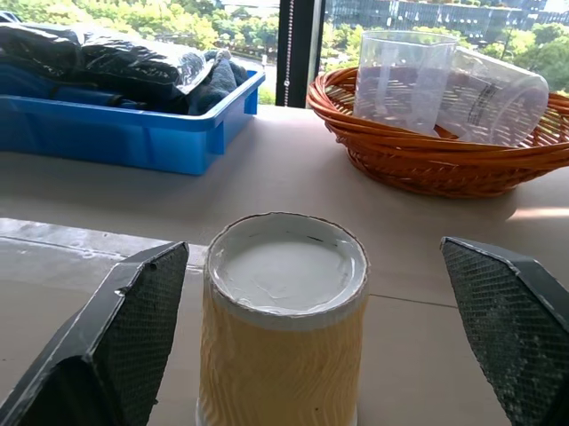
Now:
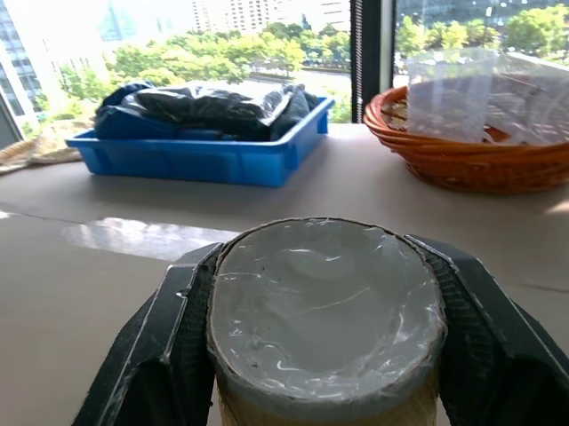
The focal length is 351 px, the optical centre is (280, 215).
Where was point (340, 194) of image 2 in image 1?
[280, 189]
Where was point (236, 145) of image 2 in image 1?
[142, 115]
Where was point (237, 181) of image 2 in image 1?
[143, 164]
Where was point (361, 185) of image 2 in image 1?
[301, 178]
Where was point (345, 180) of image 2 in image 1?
[281, 172]
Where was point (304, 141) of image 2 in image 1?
[231, 120]
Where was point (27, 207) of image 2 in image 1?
out of view
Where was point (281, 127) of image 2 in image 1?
[201, 100]
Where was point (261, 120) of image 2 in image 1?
[178, 86]
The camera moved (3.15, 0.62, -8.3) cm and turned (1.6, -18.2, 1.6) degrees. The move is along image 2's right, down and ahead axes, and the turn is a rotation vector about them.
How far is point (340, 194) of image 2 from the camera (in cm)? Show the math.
Match in image 1: (280, 189)
Lens distortion: small
Corrected for the turn = (280, 189) rotated by (-1.6, 18.2, -1.6) degrees = (395, 196)
Shift in x = 395 - 340 = 55 px
Pixels from centre = 395 - 280 = 115 px
Depth = (focal length · move right - pixels from centre · move ahead) / shift = (351 · 3.15 - 115 · (-8.3)) / 55 = (1105.65 - (-954.5)) / 55 = 2060.15 / 55 = 37.5 cm
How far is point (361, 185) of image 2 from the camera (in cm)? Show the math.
Match in image 1: (301, 178)
Lens distortion: small
Corrected for the turn = (301, 178) rotated by (-1.6, 18.2, -1.6) degrees = (418, 183)
Shift in x = 418 - 361 = 57 px
Pixels from centre = 418 - 280 = 138 px
Depth = (focal length · move right - pixels from centre · move ahead) / shift = (351 · 3.15 - 138 · (-8.3)) / 57 = (1105.65 - (-1145.4)) / 57 = 2251.05 / 57 = 39.5 cm
